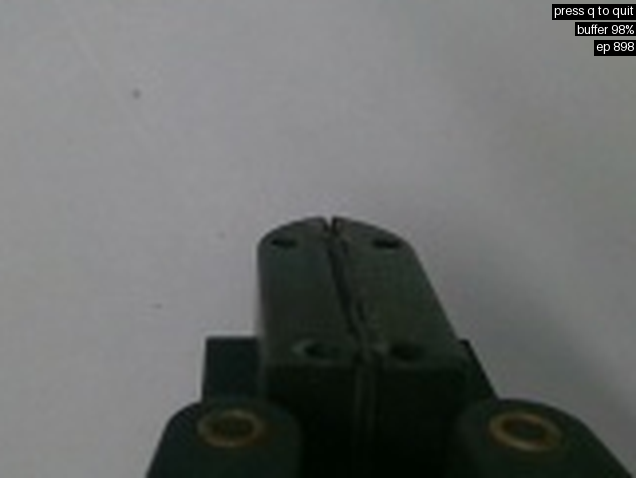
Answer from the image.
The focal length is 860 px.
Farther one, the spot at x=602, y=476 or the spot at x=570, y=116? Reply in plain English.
That would be the spot at x=570, y=116.
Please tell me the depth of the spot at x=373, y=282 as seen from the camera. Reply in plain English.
It's 8.6cm away.
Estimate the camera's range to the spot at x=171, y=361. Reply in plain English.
13.0cm, roughly.
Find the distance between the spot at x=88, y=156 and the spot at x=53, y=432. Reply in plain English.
approx 4.6cm
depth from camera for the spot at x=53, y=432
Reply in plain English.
Looks like 12.8cm.
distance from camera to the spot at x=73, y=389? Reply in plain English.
Close to 13.0cm.
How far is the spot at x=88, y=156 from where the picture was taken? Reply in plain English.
It's 14.3cm away.
